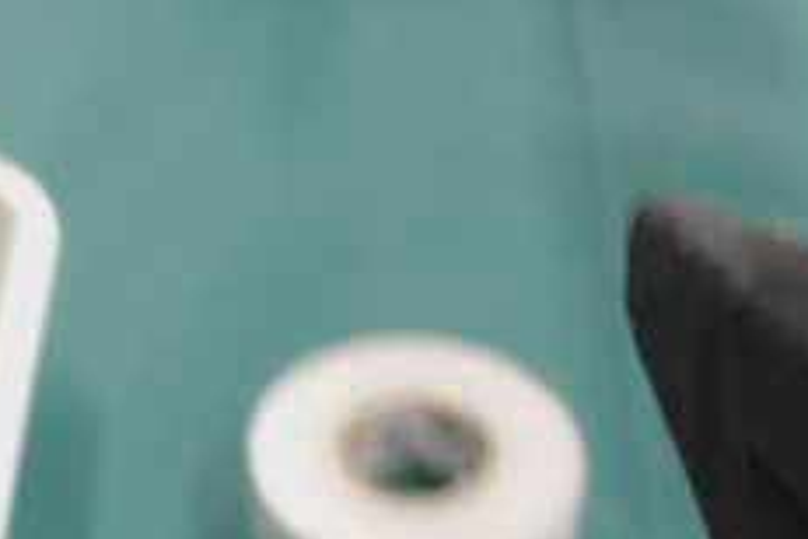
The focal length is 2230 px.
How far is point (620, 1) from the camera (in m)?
0.701
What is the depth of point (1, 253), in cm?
54.6
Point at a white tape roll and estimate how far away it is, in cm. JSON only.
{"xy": [414, 467], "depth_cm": 52.7}
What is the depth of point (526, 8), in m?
0.696
